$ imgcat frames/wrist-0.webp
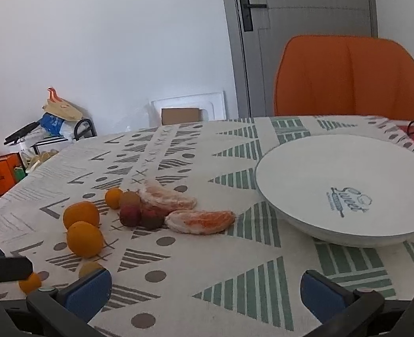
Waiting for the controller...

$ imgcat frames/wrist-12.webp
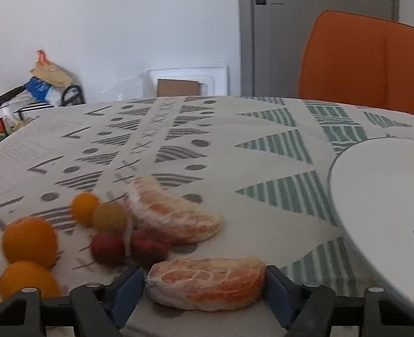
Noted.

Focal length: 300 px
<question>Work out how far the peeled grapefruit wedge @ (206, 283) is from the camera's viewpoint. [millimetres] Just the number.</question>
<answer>136</answer>
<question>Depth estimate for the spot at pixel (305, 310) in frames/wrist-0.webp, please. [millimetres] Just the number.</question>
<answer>185</answer>
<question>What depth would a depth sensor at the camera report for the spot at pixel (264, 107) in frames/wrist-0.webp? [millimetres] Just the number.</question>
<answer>1740</answer>
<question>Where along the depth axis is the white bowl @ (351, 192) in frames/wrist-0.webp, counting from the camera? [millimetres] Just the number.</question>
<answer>297</answer>
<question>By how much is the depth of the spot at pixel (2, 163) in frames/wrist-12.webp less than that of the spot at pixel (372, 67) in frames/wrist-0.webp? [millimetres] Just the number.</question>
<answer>395</answer>
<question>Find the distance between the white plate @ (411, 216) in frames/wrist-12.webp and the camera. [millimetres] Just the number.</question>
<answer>188</answer>
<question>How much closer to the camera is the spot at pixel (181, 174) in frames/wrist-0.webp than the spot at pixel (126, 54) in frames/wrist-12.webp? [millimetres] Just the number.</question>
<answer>1221</answer>
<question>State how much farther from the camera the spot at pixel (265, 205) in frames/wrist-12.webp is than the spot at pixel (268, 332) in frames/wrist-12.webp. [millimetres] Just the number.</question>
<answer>84</answer>
